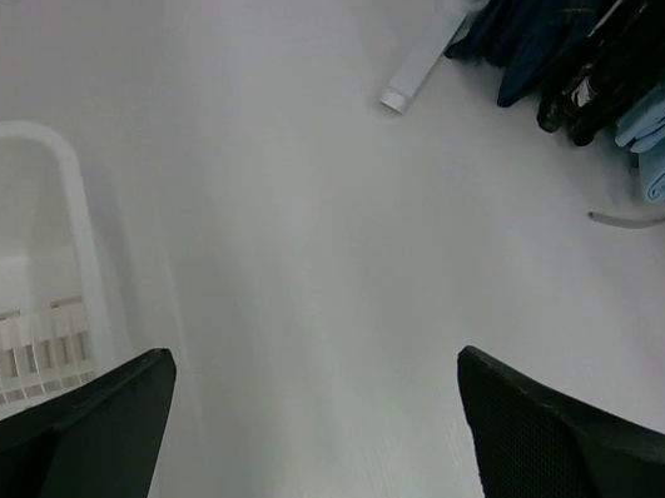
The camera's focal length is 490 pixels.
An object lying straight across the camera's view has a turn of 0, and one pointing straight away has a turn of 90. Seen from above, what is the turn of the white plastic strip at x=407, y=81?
59 deg

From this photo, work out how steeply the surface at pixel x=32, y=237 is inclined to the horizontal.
82 deg

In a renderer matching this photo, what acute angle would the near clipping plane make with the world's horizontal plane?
23 deg

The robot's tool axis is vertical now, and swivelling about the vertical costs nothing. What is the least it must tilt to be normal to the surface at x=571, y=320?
0 deg

